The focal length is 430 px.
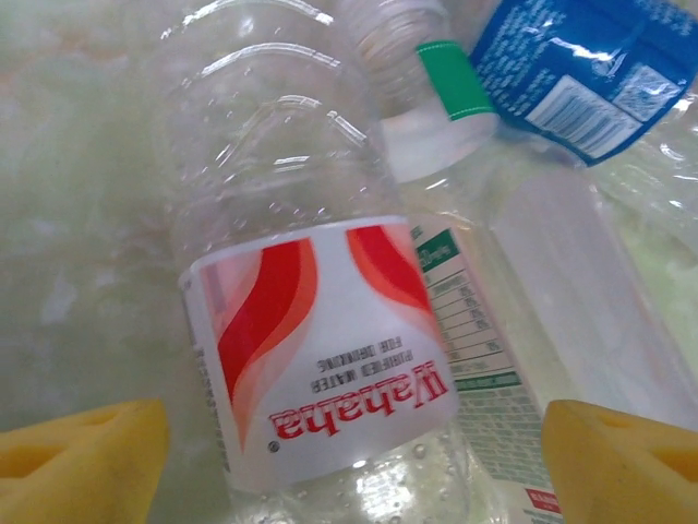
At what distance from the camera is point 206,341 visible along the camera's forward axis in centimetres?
9.2

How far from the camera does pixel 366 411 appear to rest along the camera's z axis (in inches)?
3.41

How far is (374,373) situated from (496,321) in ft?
0.13

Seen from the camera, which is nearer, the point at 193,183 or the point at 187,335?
the point at 193,183

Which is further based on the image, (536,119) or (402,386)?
(536,119)

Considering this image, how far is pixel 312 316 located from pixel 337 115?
4.8 cm

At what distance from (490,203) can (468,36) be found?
66 millimetres

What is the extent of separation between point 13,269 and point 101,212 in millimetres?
30

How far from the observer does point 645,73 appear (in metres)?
0.14

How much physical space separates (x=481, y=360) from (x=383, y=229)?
0.154 ft

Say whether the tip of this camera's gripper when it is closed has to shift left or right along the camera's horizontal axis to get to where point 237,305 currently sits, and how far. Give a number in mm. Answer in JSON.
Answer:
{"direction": "left", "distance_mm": 24}

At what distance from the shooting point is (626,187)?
0.21 meters

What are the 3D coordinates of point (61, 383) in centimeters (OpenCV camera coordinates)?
(-8.6, 3.7, 12.7)

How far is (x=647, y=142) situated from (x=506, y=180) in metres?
0.09

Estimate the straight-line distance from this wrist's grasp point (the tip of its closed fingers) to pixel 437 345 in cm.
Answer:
2.3

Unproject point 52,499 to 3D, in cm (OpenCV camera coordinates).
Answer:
(-4.2, 3.4, 6.0)

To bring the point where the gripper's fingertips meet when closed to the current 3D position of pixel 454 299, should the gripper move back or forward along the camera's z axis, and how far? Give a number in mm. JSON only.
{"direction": "forward", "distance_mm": 19}

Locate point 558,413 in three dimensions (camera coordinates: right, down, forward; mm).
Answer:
(43, 31, 87)

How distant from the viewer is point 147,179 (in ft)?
0.48

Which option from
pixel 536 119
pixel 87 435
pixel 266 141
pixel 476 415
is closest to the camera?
pixel 87 435

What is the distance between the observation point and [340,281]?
0.09 metres

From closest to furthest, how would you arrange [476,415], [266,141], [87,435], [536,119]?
[87,435]
[266,141]
[476,415]
[536,119]

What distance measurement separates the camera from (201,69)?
0.10 meters

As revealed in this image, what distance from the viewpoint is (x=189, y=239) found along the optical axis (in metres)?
0.10

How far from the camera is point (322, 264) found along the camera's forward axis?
3.54 inches

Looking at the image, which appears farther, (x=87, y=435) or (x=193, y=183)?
(x=193, y=183)

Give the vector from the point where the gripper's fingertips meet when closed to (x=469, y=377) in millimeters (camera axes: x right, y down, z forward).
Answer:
(33, 3, 26)
